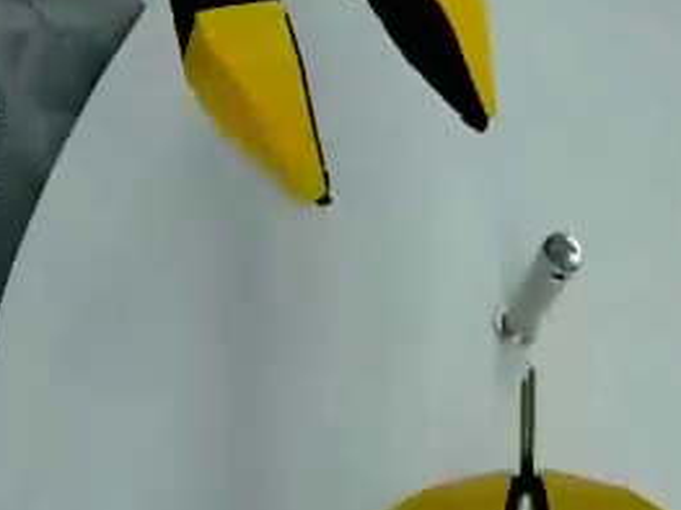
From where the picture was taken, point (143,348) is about 215 millimeters away.
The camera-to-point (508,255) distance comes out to 229 millimeters.
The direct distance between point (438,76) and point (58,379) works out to 193 millimeters.
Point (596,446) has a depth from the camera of 187 millimeters.
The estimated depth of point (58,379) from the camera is 209 millimeters.
